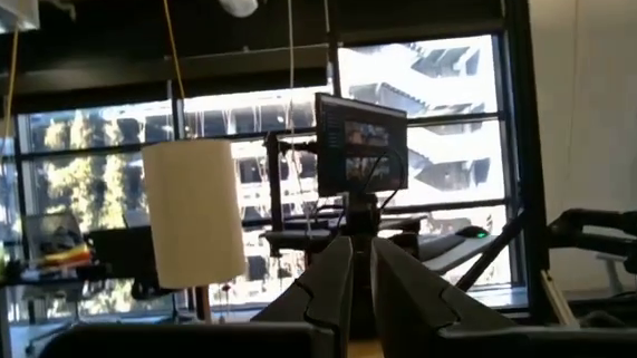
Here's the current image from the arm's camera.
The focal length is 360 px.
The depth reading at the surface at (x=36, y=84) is 3.50m.
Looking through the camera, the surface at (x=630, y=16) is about 3.04m away.
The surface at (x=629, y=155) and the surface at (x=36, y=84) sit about 5.51m from each other.
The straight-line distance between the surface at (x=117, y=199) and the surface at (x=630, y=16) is 4.91m.
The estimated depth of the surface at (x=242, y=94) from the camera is 3.61m.
